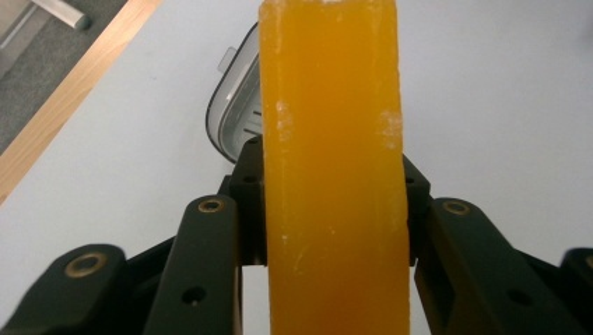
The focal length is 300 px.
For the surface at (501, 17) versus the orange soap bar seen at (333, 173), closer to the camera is the orange soap bar seen at (333, 173).
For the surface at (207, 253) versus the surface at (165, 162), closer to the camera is the surface at (207, 253).
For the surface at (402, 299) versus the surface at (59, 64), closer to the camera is the surface at (402, 299).
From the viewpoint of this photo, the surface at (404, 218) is 0.075 m away.
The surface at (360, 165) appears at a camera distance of 0.075 m.
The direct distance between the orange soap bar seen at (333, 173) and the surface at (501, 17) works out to 0.286 m.
